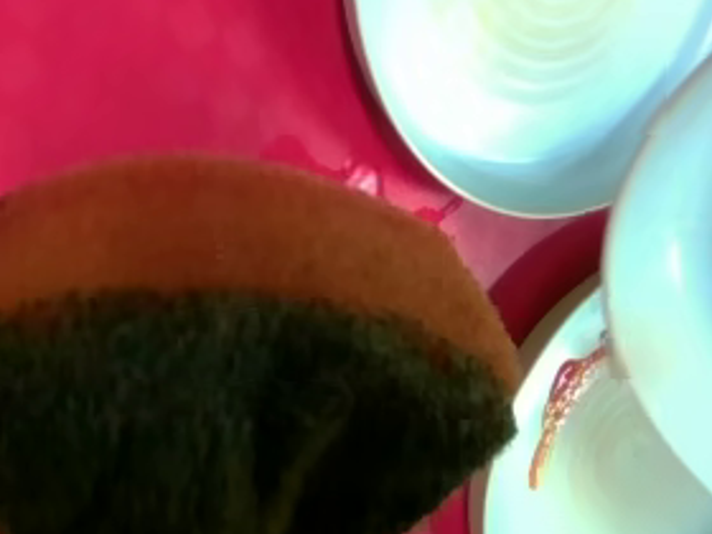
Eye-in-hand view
From the sponge at (204, 359) to the red tray at (52, 39) it is 16.4 cm.
The red tray at (52, 39) lies at roughly 20.5 cm from the camera.
Between the surface at (682, 3) and the surface at (130, 336), the distance is 30.2 cm.
The photo places the surface at (62, 31) at a depth of 20.6 cm.
The depth of the sponge at (204, 359) is 7.1 cm.
The distance from the surface at (492, 255) to the surface at (240, 525) is 25.1 cm.
